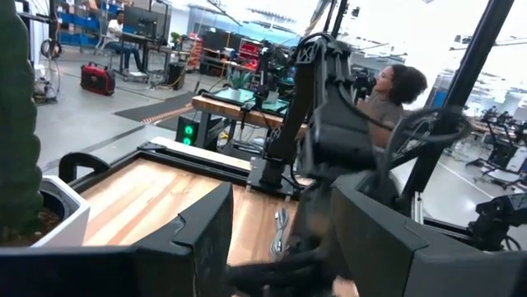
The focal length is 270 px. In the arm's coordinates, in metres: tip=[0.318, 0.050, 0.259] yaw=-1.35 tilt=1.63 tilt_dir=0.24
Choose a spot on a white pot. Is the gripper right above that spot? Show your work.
White pot: pixel (67, 235)
Spot straight below the gripper: below the picture
Gap right in the picture ~ -0.177 m
Gap up in the picture ~ 0.125 m
Picture right, in the arm's axes = (cos(yaw), sin(yaw)) = (cos(-1.35), sin(-1.35)) = (0.219, -0.976)
Picture up, in the arm's axes = (-sin(yaw), cos(yaw)) = (0.976, 0.219)
Move = gap right * picture right + gap up * picture up = -0.177 * (0.219, -0.976) + 0.125 * (0.976, 0.219) = (0.083, 0.200) m
Target = tip + move = (0.318, 0.050) + (0.083, 0.200) = (0.401, 0.250) m
Distance to move = sqrt(0.083**2 + 0.200**2) = 0.217 m
Lined up (within 0.02 m)? 0.217 >= 0.02, so no
